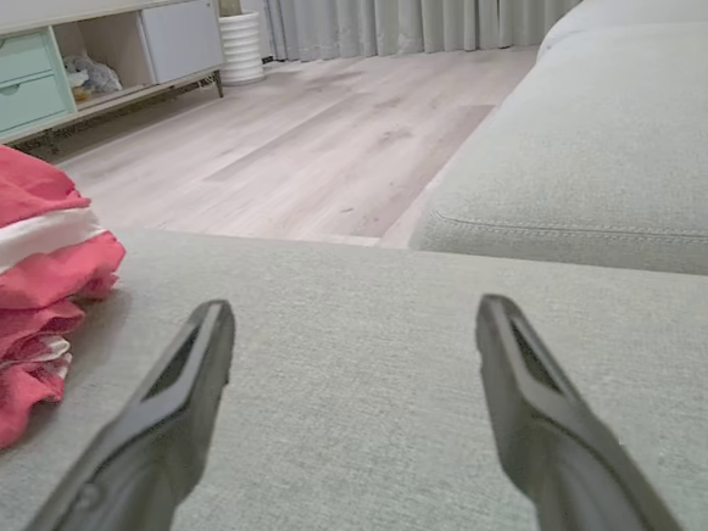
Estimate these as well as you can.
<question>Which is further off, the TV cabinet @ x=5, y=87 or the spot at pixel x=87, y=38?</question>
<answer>The spot at pixel x=87, y=38</answer>
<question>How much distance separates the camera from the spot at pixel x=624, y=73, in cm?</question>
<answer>Approx. 86.2 centimeters</answer>
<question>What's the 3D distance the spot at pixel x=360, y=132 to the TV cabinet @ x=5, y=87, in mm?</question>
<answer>Approx. 1231 millimeters</answer>
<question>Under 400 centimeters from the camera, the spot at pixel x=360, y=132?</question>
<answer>Yes</answer>
